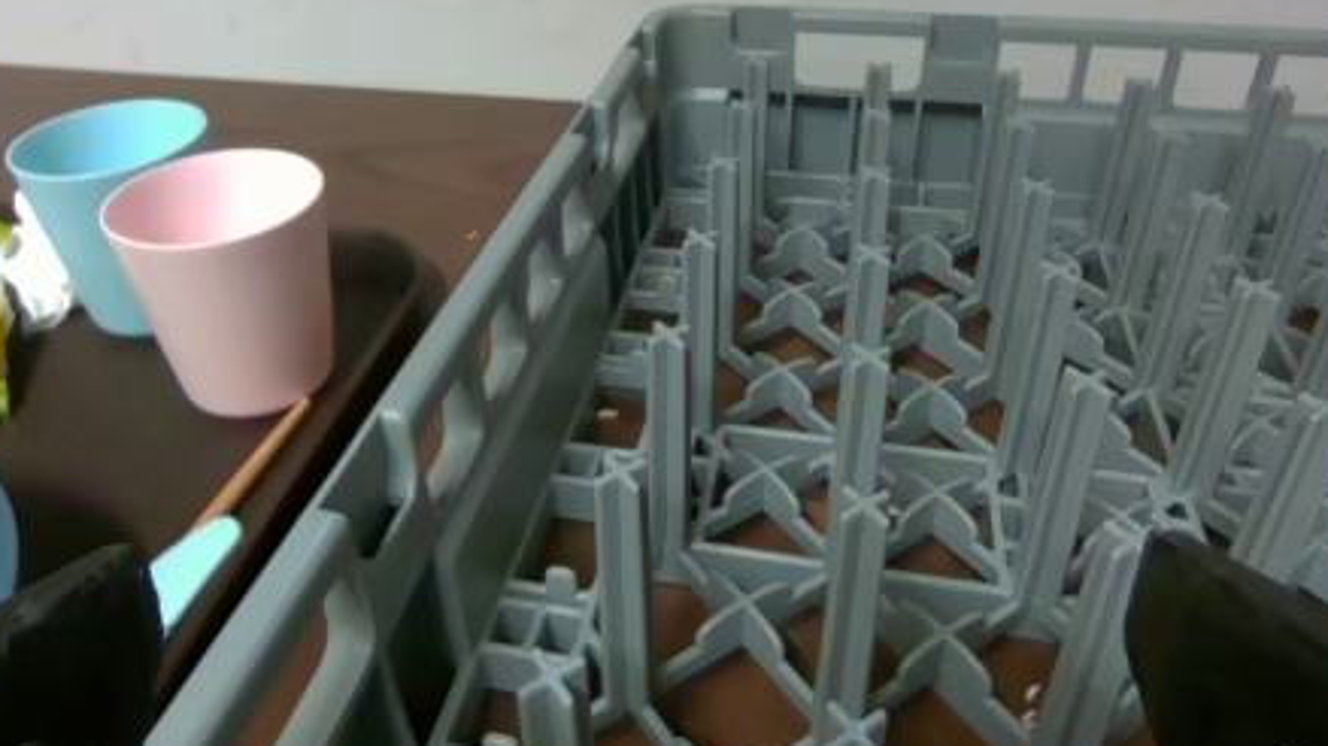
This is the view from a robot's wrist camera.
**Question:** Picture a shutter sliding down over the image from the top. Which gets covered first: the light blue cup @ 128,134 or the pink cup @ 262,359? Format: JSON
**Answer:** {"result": "the light blue cup"}

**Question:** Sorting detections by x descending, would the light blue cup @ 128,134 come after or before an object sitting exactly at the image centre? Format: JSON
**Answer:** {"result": "after"}

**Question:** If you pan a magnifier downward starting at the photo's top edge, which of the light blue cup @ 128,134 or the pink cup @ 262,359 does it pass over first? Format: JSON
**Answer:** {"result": "the light blue cup"}

